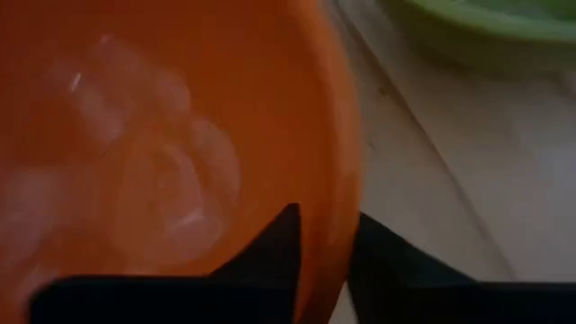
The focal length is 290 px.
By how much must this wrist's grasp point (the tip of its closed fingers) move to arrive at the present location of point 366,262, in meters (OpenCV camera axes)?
(0.009, 0.007, -0.034)

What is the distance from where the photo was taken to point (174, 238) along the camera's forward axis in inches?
5.75

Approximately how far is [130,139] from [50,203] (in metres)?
0.049

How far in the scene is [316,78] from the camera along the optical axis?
100 mm

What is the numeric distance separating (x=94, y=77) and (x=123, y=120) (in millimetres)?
25

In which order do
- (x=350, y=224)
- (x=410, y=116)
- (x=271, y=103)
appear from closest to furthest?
(x=350, y=224), (x=271, y=103), (x=410, y=116)

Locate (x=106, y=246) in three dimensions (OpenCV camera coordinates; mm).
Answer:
(-91, 41, 145)

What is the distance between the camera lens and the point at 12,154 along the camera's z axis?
5.60 inches

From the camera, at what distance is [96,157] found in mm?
154

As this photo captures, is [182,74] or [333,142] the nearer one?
[333,142]

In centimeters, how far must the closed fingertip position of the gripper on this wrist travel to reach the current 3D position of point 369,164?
7.5

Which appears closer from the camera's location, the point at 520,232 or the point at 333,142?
the point at 333,142

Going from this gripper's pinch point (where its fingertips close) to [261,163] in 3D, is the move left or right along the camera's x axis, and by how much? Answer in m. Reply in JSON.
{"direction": "left", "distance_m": 0.024}

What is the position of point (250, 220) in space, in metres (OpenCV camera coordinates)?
(-0.019, 0.026, 0.138)

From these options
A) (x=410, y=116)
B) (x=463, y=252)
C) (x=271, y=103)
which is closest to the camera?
(x=271, y=103)

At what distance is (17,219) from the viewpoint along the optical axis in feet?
0.457

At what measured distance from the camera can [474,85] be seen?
170 millimetres

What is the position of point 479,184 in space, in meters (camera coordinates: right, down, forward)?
(0.101, 0.011, 0.156)

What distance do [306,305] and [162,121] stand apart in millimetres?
123

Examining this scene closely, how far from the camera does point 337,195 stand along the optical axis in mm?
83

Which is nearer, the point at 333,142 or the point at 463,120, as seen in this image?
the point at 333,142

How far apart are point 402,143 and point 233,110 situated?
0.322ft

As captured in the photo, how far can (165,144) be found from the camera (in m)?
0.156

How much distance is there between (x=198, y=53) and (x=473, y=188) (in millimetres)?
159

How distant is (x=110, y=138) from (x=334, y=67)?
0.418ft

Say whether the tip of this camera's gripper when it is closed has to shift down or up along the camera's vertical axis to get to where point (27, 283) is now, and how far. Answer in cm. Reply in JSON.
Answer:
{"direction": "down", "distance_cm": 3.6}

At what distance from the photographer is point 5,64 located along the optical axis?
0.138 m
